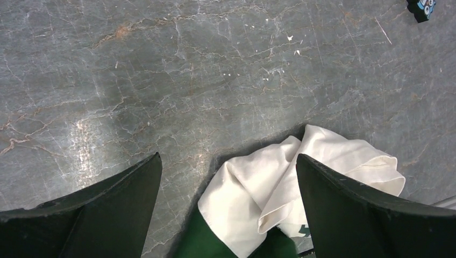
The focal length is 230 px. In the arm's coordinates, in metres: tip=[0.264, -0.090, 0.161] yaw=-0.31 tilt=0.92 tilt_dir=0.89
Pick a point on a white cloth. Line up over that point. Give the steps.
White cloth: at (250, 202)
Going straight down, the gripper lands at: (177, 140)
Error right in the picture ~ 0.084 m
Error up in the picture ~ -0.081 m
Picture right, in the arm's axes = (cos(yaw), sin(yaw)) = (cos(-0.31), sin(-0.31)) = (0.952, -0.305)
Picture up, in the arm's axes = (-sin(yaw), cos(yaw)) = (0.305, 0.952)
Move = error right * picture right + error up * picture up = 0.084 * (0.952, -0.305) + (-0.081) * (0.305, 0.952) = (0.055, -0.103) m
Target = tip + move = (0.264, -0.090) + (0.055, -0.103) = (0.319, -0.193) m
Distance to move = sqrt(0.055**2 + (-0.103)**2) = 0.117 m
Lined up before moving (within 0.02 m)? 0.117 >= 0.02, so no
